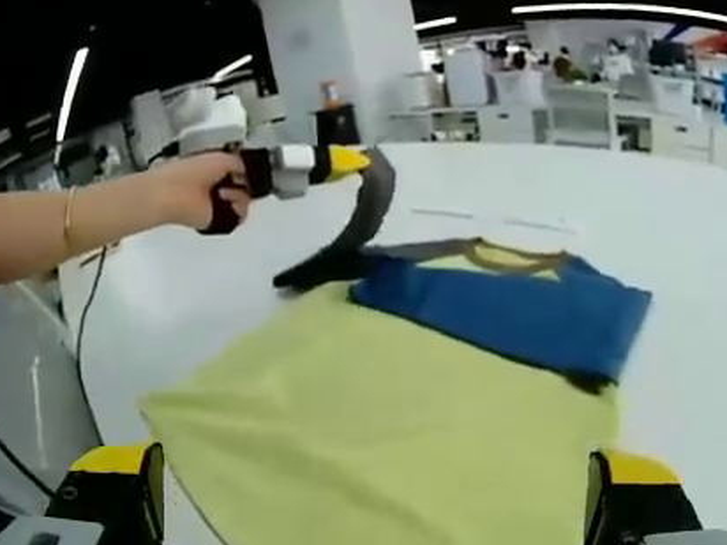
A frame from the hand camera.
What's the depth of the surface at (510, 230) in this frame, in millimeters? The depth is 502 millimeters.
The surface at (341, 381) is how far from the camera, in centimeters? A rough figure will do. Maybe 30 centimeters.
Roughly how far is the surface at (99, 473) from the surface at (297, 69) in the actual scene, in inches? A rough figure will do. Straight line: 139 inches.
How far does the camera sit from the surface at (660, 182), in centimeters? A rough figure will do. About 58 centimeters.
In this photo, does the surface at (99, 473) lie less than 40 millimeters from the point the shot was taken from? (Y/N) N.
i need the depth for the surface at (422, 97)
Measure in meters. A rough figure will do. Roughly 2.57 meters.
